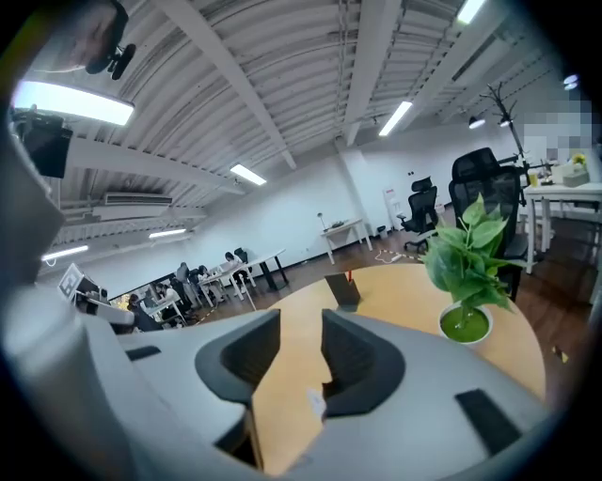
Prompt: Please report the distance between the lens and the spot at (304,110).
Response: It's roughly 2.030 meters from the lens.

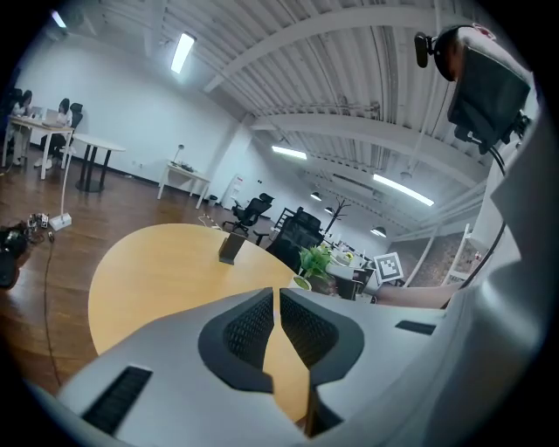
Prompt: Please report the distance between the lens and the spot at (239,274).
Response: It's roughly 0.599 meters from the lens.

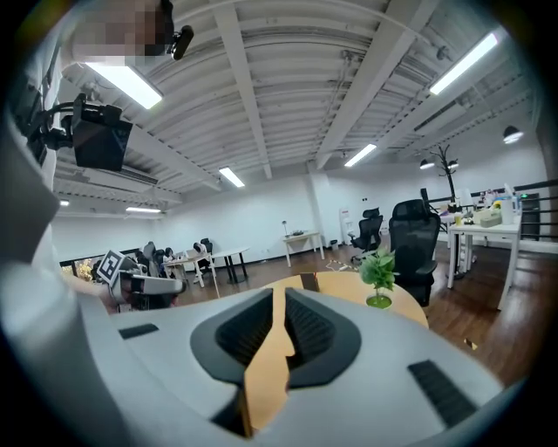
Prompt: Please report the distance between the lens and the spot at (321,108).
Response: It's roughly 1.856 meters from the lens.

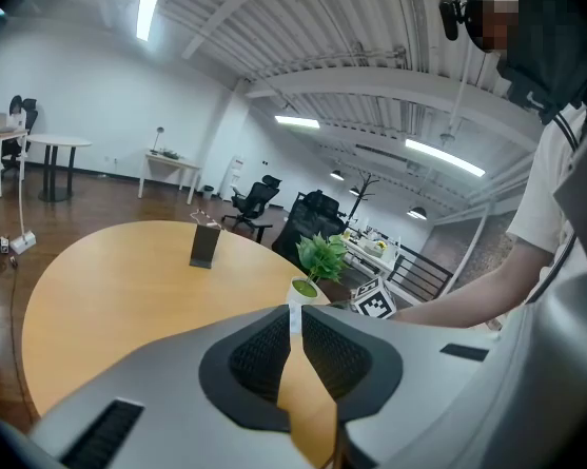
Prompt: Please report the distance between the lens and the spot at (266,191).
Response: It's roughly 2.474 meters from the lens.

